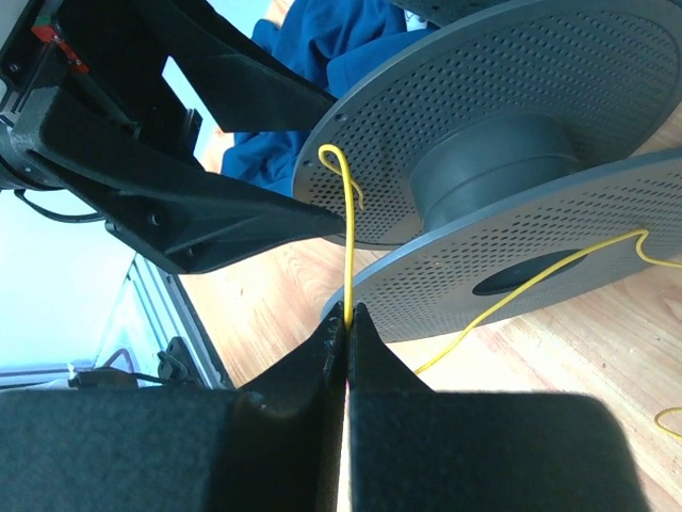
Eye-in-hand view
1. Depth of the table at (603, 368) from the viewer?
around 27.1cm
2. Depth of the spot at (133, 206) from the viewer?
around 18.5cm
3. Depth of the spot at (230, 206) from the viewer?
around 18.6cm
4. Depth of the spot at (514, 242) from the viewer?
around 15.9cm
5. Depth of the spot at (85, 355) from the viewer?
around 84.9cm
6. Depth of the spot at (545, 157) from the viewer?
around 18.4cm
